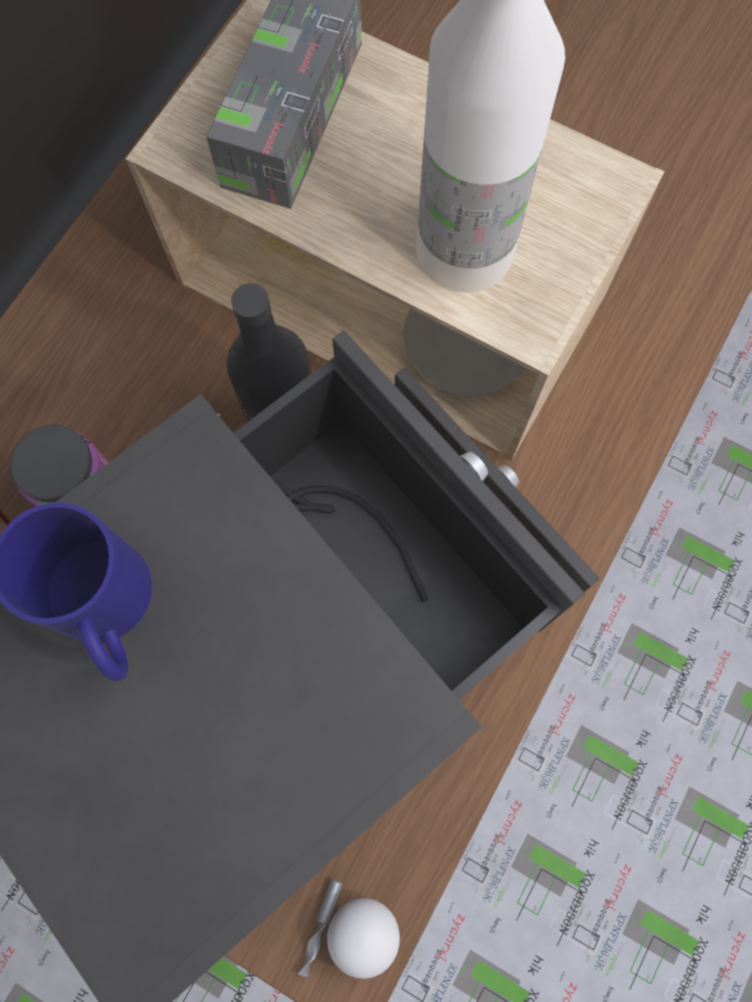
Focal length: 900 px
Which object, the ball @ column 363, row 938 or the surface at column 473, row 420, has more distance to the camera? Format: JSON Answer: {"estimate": "surface at column 473, row 420"}
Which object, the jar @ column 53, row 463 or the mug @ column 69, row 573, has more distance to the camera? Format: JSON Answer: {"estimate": "jar"}
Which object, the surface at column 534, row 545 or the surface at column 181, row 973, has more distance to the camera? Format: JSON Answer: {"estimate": "surface at column 534, row 545"}
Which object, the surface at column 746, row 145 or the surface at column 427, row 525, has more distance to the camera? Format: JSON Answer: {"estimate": "surface at column 746, row 145"}
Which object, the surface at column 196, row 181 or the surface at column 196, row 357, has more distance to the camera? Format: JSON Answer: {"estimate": "surface at column 196, row 357"}
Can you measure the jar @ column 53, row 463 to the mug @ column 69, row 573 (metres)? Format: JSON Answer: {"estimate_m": 0.302}
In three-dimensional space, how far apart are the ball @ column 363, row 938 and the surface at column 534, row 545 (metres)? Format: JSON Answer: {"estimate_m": 0.411}
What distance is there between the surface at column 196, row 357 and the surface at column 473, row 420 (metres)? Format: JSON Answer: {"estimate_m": 0.325}
